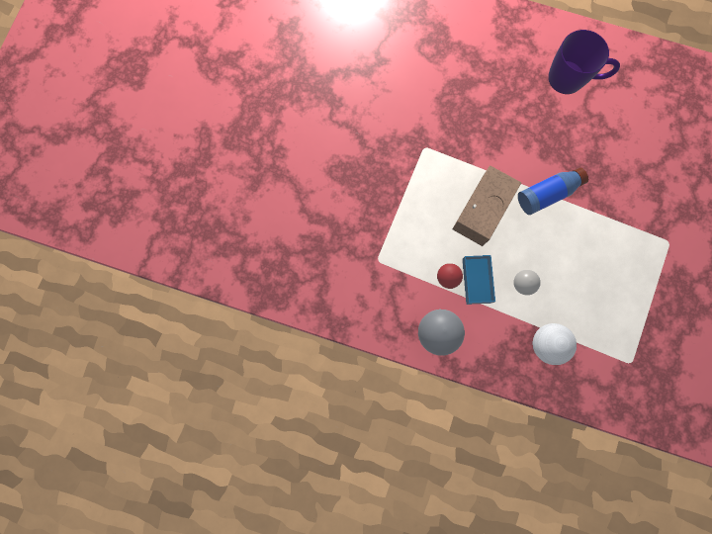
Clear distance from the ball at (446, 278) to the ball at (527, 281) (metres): 0.09
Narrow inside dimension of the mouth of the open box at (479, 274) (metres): 0.04
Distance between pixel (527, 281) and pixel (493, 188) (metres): 0.16
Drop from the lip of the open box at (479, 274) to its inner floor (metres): 0.02
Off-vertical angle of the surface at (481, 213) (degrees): 88
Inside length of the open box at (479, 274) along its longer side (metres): 0.08
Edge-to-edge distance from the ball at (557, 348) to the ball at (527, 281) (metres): 0.05
